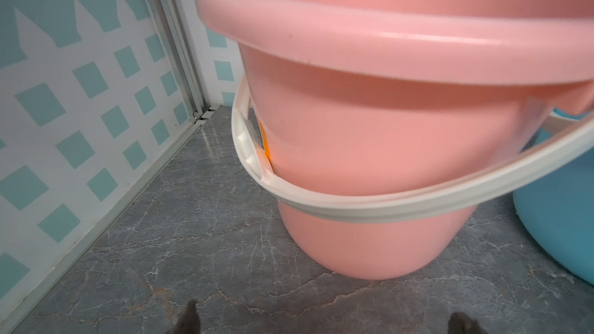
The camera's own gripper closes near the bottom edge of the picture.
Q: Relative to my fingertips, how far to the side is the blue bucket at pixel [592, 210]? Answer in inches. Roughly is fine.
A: My estimate is 8 in to the right.
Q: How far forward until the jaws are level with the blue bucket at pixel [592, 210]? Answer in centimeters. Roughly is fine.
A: 9 cm along the approach axis.
